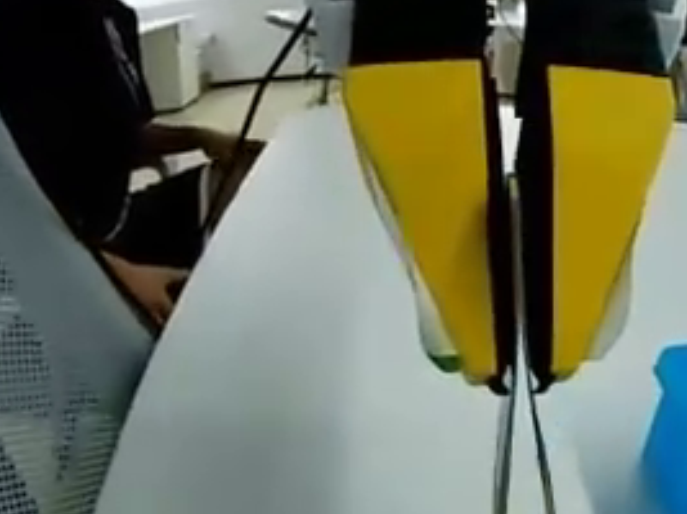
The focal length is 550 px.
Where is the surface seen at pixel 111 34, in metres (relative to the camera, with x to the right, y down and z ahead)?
(-0.450, -0.400, 0.871)

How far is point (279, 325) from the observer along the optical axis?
29.5 cm

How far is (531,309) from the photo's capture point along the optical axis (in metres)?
0.073

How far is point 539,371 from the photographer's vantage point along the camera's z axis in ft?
0.230

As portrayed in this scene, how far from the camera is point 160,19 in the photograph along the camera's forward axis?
4.068 meters

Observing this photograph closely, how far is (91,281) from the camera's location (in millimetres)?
270

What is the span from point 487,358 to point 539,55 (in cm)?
4.9

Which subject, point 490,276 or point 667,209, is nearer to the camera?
point 490,276

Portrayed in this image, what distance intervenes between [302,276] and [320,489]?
0.520 ft

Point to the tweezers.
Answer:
[503,479]

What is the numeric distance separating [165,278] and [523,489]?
67.4 centimetres

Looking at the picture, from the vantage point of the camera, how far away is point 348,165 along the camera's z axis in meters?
0.501

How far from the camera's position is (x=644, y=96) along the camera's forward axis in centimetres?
7.2

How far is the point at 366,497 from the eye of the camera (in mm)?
192

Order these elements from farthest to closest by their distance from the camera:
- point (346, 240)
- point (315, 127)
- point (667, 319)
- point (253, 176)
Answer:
point (315, 127) → point (253, 176) → point (346, 240) → point (667, 319)

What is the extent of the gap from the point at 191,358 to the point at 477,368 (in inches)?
9.17

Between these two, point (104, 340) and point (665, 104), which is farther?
point (104, 340)

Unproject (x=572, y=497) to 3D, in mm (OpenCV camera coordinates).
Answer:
(83, 92, 178)
